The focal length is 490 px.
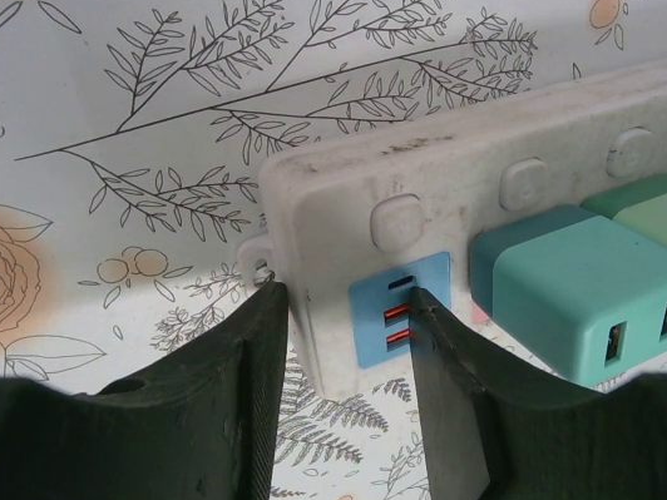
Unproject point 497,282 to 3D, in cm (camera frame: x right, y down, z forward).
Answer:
(4.6, 0.9, 13.6)

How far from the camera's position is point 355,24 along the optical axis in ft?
0.44

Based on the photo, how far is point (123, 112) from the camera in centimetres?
12.4

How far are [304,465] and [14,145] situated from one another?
166mm

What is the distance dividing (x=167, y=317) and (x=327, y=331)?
0.05 m

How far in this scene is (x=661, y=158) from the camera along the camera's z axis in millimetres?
157

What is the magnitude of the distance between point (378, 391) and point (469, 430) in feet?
0.49

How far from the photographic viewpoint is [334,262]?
0.13 m

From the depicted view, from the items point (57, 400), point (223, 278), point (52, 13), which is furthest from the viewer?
point (223, 278)

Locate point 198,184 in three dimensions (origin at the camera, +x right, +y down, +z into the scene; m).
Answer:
(-0.038, -0.019, 0.140)

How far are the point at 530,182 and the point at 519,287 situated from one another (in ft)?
0.11

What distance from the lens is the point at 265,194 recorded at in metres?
0.14

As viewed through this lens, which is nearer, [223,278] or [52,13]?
[52,13]

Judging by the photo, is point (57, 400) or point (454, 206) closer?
point (57, 400)

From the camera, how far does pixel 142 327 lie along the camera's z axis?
0.15m

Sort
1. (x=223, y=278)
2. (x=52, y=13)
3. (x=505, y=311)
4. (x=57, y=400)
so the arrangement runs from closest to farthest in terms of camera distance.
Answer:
(x=57, y=400)
(x=52, y=13)
(x=505, y=311)
(x=223, y=278)

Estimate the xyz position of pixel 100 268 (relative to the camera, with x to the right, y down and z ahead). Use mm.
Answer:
(-66, 5, 141)

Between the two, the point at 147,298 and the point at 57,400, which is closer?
the point at 57,400

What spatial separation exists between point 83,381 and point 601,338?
0.488ft

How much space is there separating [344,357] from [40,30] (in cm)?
11.5

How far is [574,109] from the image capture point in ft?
0.46

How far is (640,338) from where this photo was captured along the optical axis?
0.12 m

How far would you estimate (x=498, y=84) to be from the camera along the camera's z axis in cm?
16.1
